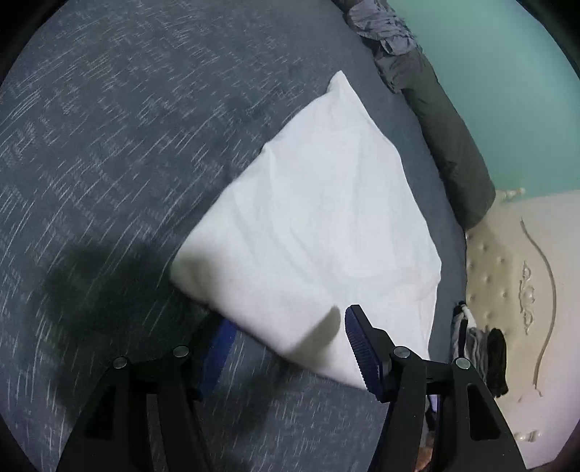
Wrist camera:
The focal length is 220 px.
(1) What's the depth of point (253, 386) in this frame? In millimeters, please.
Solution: 113
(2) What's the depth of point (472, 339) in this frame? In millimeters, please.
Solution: 550
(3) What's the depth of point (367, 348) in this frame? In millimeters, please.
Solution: 83
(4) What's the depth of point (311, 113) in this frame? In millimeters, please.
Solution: 179
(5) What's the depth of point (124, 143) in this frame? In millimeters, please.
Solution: 80
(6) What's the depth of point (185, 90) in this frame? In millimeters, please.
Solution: 101
